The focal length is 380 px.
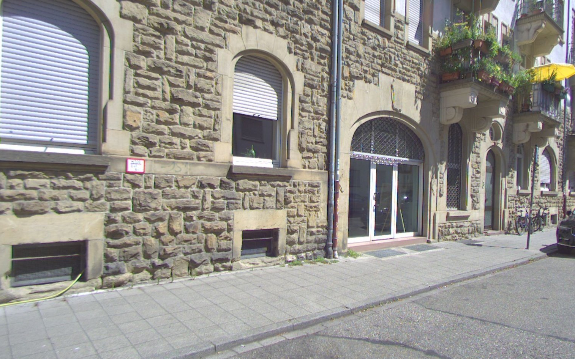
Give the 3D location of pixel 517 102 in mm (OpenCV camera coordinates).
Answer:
(9060, -2922, 14363)

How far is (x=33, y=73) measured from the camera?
200 inches

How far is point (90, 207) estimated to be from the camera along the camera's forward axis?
17.1ft

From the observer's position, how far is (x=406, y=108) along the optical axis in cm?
982

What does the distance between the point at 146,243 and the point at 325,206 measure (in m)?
3.67

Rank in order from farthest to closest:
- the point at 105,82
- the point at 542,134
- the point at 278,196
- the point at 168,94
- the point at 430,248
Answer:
the point at 542,134
the point at 430,248
the point at 278,196
the point at 168,94
the point at 105,82

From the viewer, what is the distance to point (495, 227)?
13912mm

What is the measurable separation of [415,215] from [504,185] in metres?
5.26

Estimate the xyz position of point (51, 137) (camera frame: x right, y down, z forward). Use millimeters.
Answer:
(-3104, -531, 5183)

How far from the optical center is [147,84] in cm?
573

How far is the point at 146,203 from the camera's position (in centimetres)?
564

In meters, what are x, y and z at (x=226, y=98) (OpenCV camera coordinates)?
(-1.03, -1.32, 6.54)

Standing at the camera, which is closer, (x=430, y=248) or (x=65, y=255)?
(x=65, y=255)

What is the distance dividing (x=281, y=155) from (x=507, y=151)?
10624 mm

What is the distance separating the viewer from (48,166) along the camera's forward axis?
4.91 metres

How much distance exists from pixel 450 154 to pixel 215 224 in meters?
8.56

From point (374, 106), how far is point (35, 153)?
22.4 ft

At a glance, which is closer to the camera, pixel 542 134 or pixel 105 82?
pixel 105 82

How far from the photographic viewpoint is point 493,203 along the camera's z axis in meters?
13.8

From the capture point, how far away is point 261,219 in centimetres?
692

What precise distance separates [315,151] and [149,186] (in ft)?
11.3

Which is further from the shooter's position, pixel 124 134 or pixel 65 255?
pixel 124 134

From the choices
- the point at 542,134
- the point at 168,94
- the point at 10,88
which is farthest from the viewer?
the point at 542,134
